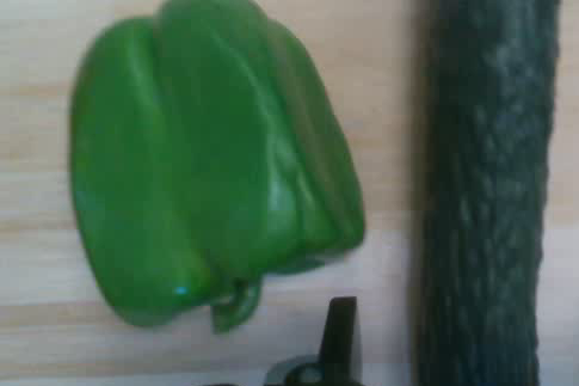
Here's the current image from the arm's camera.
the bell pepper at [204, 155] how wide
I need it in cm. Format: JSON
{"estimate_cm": 7.7}
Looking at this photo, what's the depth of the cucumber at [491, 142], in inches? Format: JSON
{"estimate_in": 7.8}
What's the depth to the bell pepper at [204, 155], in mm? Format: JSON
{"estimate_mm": 189}
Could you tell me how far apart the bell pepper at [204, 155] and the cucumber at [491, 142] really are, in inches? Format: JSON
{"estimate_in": 3.0}
